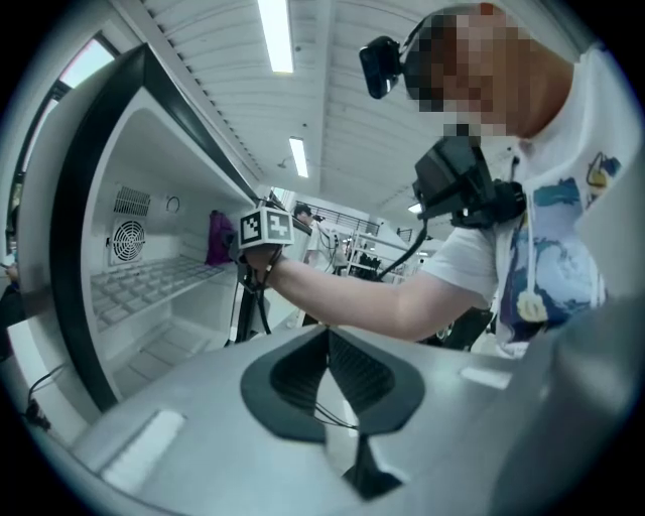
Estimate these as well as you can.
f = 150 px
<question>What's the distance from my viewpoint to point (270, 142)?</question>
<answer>Close to 236.5 centimetres.</answer>
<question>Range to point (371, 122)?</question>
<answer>145.1 centimetres.</answer>
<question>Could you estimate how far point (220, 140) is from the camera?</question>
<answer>207.9 centimetres from the camera.</answer>
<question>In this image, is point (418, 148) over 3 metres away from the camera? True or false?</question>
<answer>false</answer>
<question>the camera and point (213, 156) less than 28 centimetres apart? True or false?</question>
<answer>true</answer>
